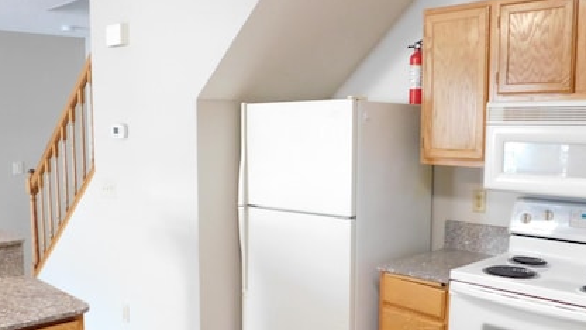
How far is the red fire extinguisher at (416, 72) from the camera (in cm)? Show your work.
Edge pixels: (415, 42), (414, 104)
Physical size ≈ 31.1 cm
Size in pixels = √((415 − 414)² + (104 − 42)²) = 62 px
Focal length ≈ 600 px
Distance = focal length × physical size ÷ size in pixels = 600 × 31.1 ÷ 62 = 301.0 cm
